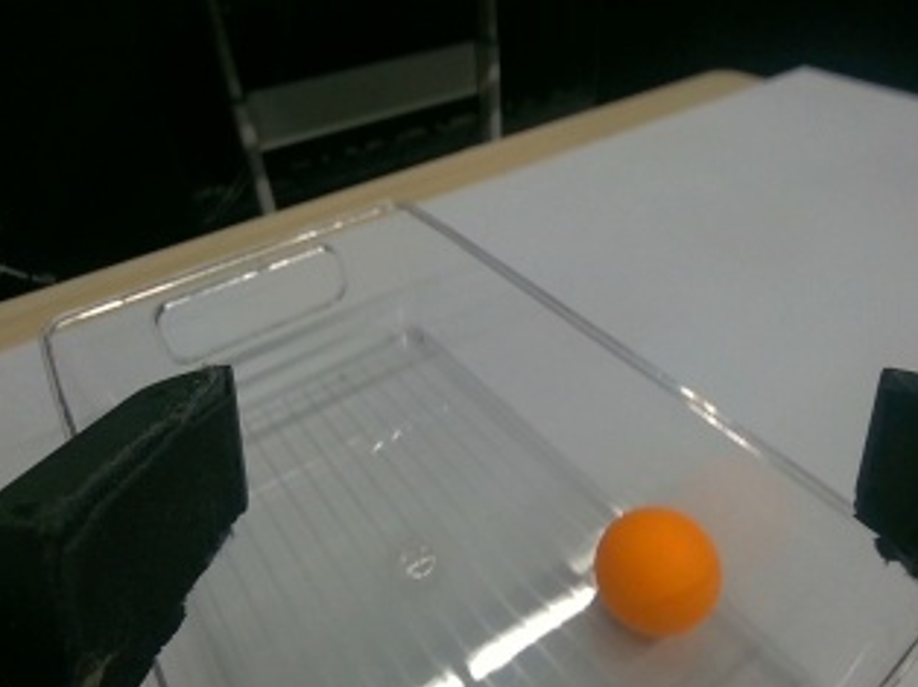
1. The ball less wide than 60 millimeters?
Yes.
